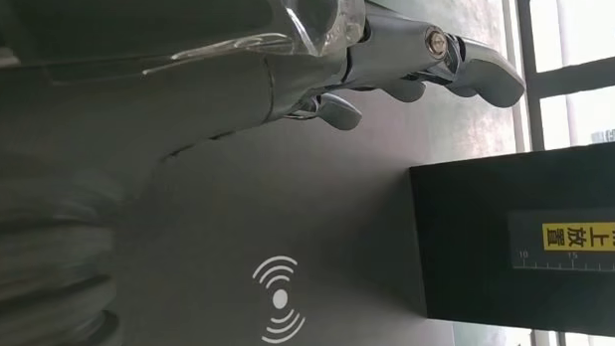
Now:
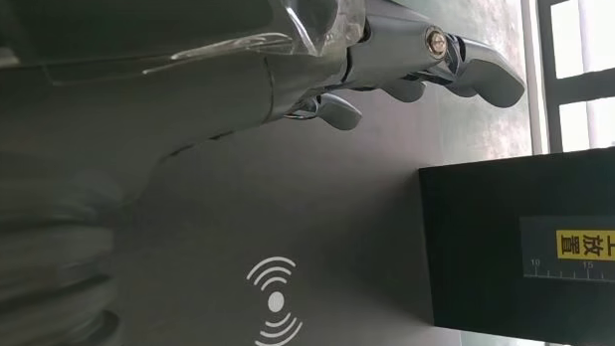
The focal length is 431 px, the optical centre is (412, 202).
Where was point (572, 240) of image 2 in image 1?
[557, 232]
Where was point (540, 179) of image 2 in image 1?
[529, 176]
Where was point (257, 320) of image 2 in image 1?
[262, 317]
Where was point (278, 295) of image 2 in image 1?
[281, 293]
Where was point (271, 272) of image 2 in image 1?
[274, 271]
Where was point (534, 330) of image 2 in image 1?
[524, 319]
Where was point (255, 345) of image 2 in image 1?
[260, 341]
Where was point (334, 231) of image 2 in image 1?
[332, 229]
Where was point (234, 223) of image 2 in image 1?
[239, 225]
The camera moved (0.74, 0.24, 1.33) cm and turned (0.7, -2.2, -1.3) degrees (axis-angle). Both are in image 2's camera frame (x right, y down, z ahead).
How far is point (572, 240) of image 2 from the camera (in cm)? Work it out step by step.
Match in image 1: (557, 232)
Lens distortion: small
Without the rotation = (557, 232) rotated by (-0.7, 2.2, 1.3) degrees = (575, 241)
Shift in x = 575 − 572 = 3 px, too small to triangulate
Estimated depth ≈ 30.3 cm
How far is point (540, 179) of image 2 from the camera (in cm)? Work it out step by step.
Match in image 1: (529, 176)
Lens distortion: small
Without the rotation = (529, 176) rotated by (-0.7, 2.2, 1.3) degrees = (547, 184)
Shift in x = 547 − 540 = 7 px, too small to triangulate
Estimated depth ≈ 31.4 cm
